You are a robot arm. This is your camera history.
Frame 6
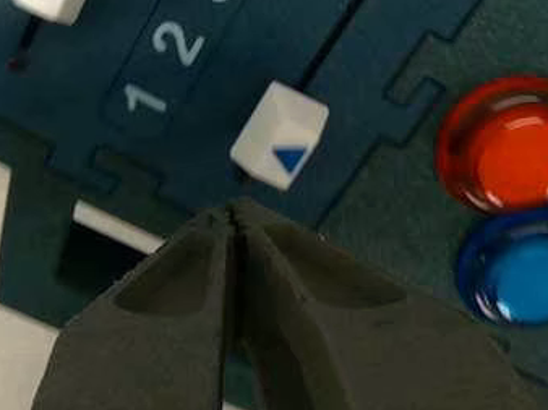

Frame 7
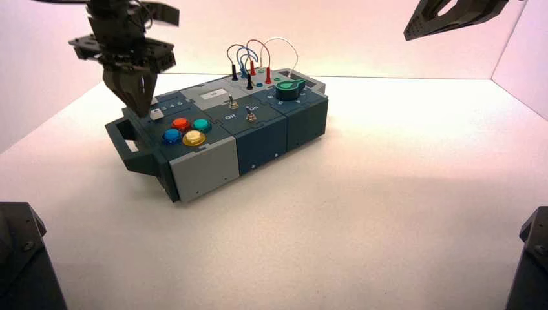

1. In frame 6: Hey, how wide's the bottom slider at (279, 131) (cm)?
It's about 1.5 cm across.
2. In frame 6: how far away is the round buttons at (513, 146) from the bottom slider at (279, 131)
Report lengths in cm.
About 5.1 cm apart.
